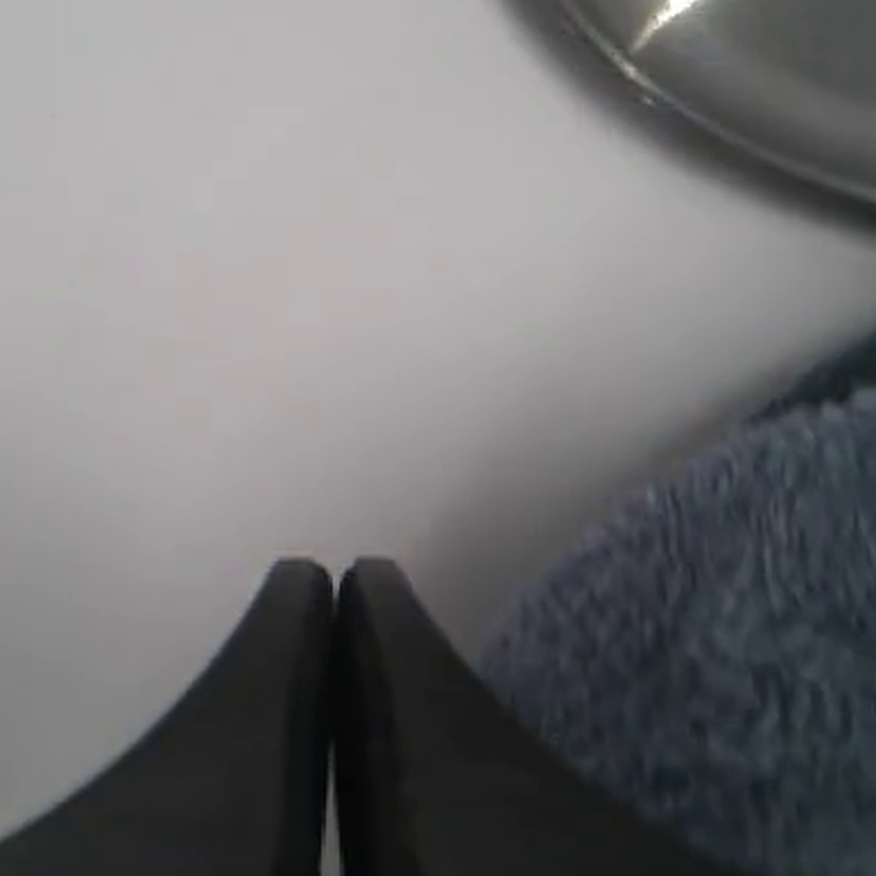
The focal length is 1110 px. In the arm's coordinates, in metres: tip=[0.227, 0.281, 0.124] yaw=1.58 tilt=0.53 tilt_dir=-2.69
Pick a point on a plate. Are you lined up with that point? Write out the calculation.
Plate: pixel (820, 26)
Where the gripper would land: (458, 607)
Gap right in the picture ≈ 0.079 m
Gap up in the picture ≈ 0.129 m
Picture right, in the arm's axes = (cos(yaw), sin(yaw)) = (cos(1.58), sin(1.58)) = (-0.009, 1.000)
Picture up, in the arm's axes = (-sin(yaw), cos(yaw)) = (-1.000, -0.009)
Move = gap right × picture right + gap up × picture up = 0.079 × (-0.009, 1.000) + 0.129 × (-1.000, -0.009) = (-0.130, 0.078) m
Goal = tip + move = (0.227, 0.281) + (-0.130, 0.078) = (0.097, 0.359) m
Distance to move = √((-0.130)² + 0.078²) = 0.152 m
Lined up (within 0.02 m)? 0.152 ≥ 0.02, so no
